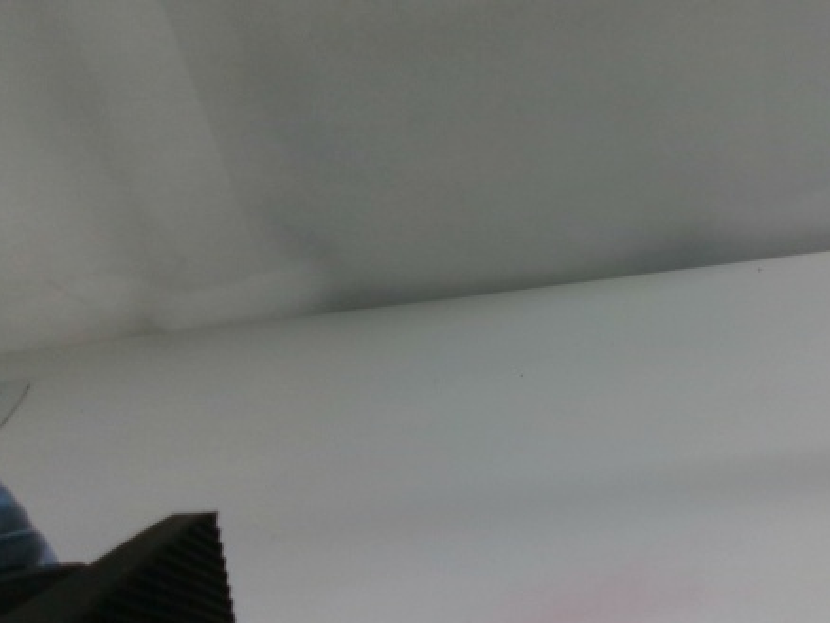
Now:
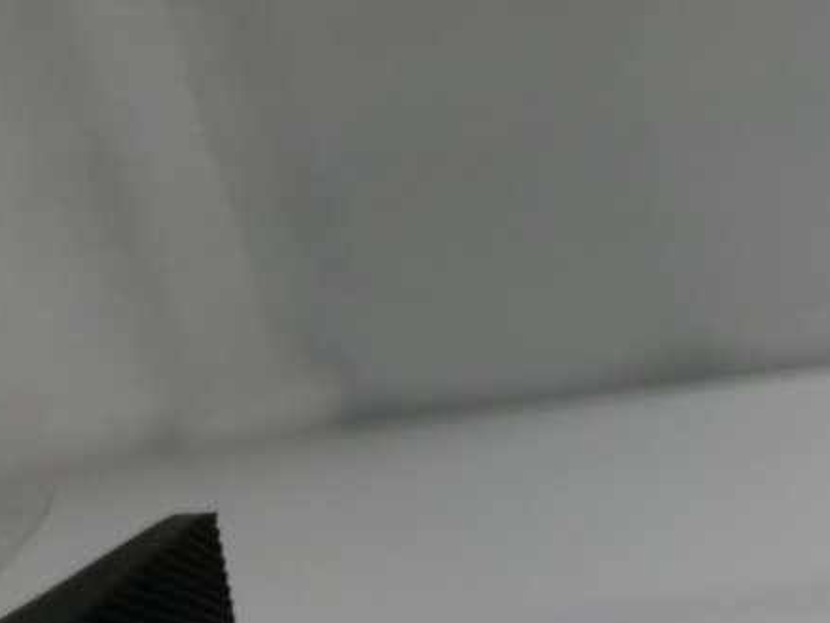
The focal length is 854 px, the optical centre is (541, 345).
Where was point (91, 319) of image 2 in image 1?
[56, 198]
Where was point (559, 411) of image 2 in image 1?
[548, 295]
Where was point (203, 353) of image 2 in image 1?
[175, 234]
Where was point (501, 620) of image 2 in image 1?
[485, 500]
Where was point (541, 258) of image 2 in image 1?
[528, 131]
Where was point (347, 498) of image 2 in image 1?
[329, 383]
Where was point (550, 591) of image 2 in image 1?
[536, 472]
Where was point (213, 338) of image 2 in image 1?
[184, 218]
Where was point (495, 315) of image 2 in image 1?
[480, 194]
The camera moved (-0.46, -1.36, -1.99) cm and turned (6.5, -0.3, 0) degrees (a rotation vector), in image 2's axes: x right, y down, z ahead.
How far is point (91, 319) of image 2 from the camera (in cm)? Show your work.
In image 1: (56, 198)
Lens distortion: small
With the camera's turn undone = (56, 198) rotated by (-6.5, 0.3, 0) degrees = (68, 297)
Disparity in x = 68 - 91 = -23 px
Pixels from centre = 68 - 541 = -473 px
Depth = (focal length · move right - pixels from centre · move ahead) / disparity = (854 · (-0.46) - (-473) · (-1.99)) / (-23) = (-392.84 - 941.27) / (-23) = -1334.11 / (-23) = 58.0 cm
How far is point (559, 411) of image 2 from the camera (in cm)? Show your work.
In image 1: (548, 295)
Lens distortion: small
With the camera's turn undone = (548, 295) rotated by (-6.5, 0.3, 0) degrees = (552, 392)
Disparity in y = 392 - 411 = -19 px
Pixels from centre = 392 - 345 = 47 px
Depth = (focal length · move down - pixels from centre · move ahead) / disparity = (854 · (-1.36) - 47 · (-1.99)) / (-19) = (-1161.44 - (-93.53)) / (-19) = -1067.91 / (-19) = 56.2 cm
